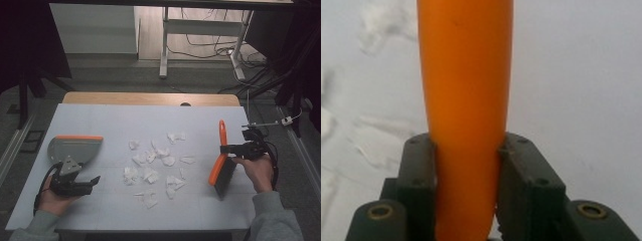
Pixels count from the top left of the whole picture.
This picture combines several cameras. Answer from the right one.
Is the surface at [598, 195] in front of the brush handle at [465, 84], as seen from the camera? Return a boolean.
False

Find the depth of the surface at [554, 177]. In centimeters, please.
Approximately 8.0 centimeters.

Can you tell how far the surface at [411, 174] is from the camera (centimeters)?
Approximately 7.8 centimeters.

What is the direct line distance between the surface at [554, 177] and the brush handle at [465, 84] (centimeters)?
Approximately 3.2 centimeters.

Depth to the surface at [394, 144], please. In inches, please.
Approximately 8.6 inches.

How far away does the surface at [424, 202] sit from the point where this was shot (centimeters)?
Approximately 7.3 centimeters.

